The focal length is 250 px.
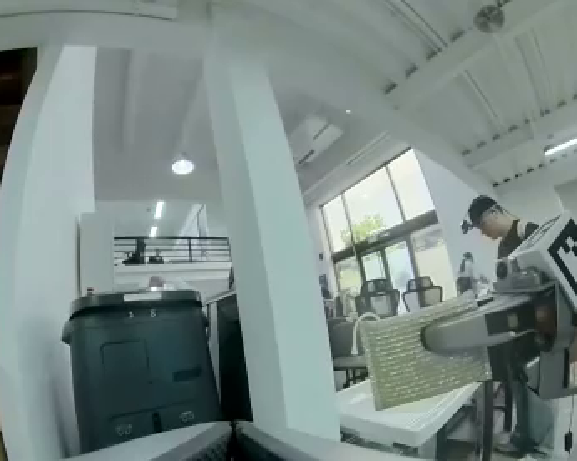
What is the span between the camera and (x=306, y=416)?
26.16 inches

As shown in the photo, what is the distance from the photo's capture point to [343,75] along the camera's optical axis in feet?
6.684

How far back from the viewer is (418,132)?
2.767 meters

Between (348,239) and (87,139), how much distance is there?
225.92 inches

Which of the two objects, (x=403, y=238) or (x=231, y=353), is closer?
(x=231, y=353)

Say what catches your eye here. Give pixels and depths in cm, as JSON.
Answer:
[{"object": "black bin", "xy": [144, 366], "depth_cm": 70.6}]

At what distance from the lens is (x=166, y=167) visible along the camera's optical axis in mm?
4704

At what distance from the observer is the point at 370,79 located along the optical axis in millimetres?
2138

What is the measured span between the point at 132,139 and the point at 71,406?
13.780 ft

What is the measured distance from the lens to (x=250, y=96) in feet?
3.692

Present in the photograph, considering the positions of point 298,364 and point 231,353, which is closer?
point 298,364

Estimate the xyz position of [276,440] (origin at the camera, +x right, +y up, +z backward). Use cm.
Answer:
(-0.1, -7.4, -7.1)

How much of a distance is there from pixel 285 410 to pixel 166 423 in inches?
18.11

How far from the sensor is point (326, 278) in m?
6.391

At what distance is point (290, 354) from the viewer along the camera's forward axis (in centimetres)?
72.0

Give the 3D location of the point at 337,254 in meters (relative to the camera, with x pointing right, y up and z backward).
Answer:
(1.243, -0.592, -6.570)

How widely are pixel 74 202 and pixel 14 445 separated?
1838 millimetres

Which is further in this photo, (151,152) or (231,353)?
(151,152)
